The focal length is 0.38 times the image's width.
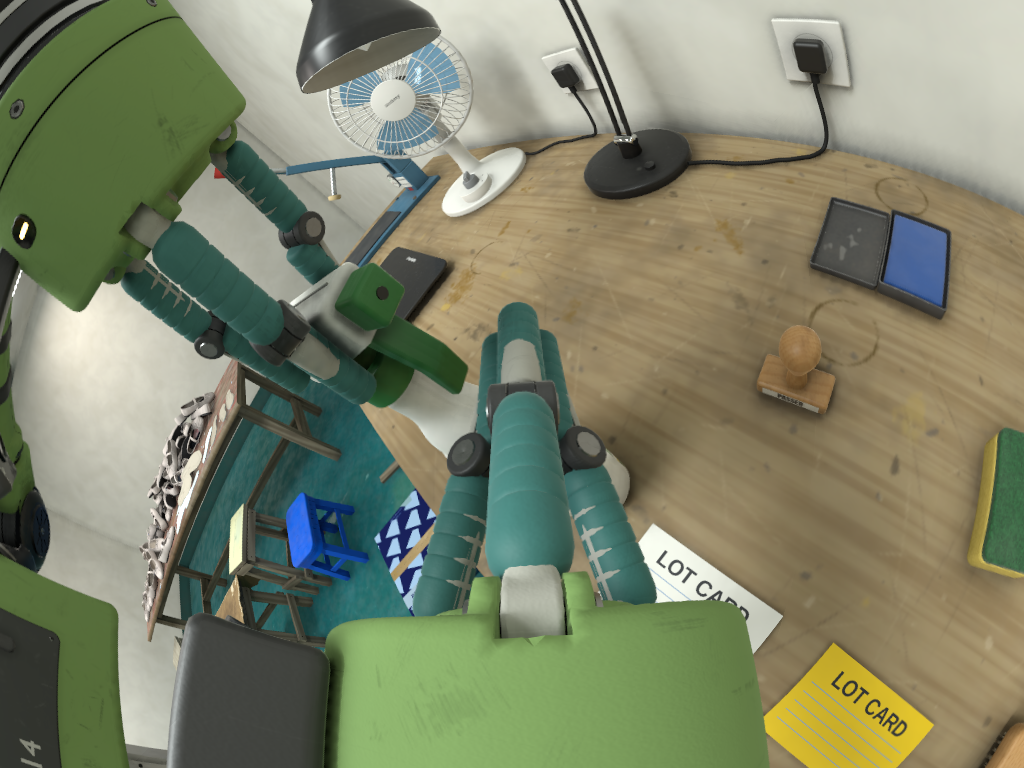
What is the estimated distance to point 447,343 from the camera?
1.754ft

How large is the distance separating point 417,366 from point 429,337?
0.48 inches

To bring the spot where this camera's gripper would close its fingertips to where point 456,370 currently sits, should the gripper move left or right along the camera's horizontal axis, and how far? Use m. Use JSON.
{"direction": "left", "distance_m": 0.025}

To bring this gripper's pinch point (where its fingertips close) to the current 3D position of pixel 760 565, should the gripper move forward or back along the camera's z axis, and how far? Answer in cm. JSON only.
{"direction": "forward", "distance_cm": 8.1}

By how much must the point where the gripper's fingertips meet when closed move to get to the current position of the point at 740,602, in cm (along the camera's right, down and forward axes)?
(15.7, 16.3, 7.5)

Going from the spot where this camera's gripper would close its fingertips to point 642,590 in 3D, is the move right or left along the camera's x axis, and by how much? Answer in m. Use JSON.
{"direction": "right", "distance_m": 0.028}

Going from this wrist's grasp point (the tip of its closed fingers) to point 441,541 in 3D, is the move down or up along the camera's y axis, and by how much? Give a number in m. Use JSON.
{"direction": "down", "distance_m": 0.050}

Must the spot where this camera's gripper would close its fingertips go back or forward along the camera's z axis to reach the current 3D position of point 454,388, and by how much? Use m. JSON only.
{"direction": "forward", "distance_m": 0.024}

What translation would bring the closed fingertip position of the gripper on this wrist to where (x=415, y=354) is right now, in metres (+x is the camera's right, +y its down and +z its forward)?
(-0.038, 0.000, 0.007)

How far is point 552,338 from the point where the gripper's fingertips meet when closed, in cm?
1.3

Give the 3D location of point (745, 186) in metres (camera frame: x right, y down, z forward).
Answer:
(0.279, -0.236, 0.363)

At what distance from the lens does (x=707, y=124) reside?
443 mm

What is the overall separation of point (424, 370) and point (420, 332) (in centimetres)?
1.4

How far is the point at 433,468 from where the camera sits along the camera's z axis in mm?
438

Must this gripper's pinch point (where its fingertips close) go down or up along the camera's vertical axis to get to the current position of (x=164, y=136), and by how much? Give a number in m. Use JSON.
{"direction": "up", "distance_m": 0.043}

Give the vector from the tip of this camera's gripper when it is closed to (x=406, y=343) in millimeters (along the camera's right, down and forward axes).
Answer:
(-41, -4, 6)

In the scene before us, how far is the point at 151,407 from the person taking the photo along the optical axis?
2.541 metres

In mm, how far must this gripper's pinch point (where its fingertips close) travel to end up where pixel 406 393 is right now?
70

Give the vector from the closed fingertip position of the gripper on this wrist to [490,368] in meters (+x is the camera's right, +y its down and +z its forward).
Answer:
(-0.010, 0.006, -0.008)

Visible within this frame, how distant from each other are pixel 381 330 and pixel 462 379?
0.042m
